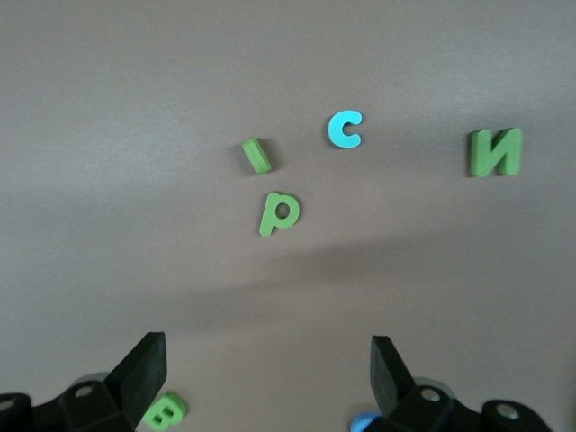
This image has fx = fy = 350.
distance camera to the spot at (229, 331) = 27.7 centimeters.
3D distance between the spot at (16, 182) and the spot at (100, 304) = 10.9 centimeters.
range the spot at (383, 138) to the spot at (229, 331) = 18.8 centimeters.
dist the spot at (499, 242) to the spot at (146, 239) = 26.5 centimeters.
